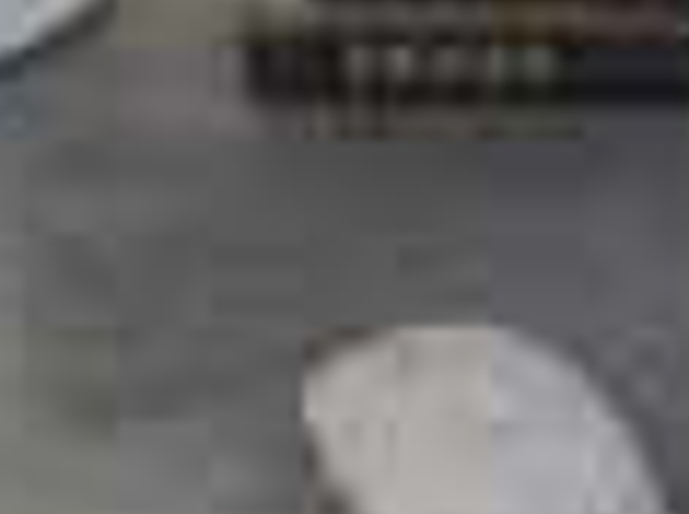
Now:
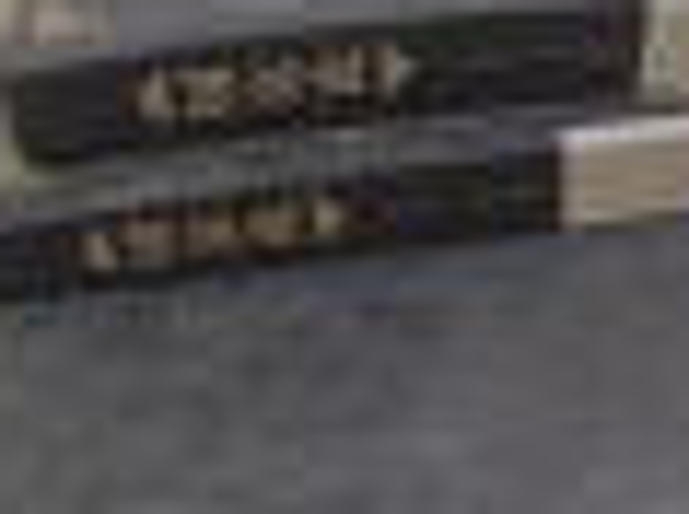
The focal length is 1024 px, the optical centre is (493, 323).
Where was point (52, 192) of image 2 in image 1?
[329, 14]
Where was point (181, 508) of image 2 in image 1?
[402, 234]
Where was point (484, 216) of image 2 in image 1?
[657, 83]
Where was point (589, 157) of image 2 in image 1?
out of view
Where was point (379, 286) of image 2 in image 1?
[571, 122]
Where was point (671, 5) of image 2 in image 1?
out of view
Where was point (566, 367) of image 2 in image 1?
out of view
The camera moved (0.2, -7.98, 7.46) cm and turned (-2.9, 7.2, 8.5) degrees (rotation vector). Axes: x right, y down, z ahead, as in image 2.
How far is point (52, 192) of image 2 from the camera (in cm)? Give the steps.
In image 1: (329, 14)
Lens distortion: too large to triangulate
Depth ≈ 26.3 cm
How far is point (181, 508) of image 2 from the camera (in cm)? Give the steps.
In image 1: (402, 234)
Lens distortion: too large to triangulate
Depth ≈ 23.2 cm
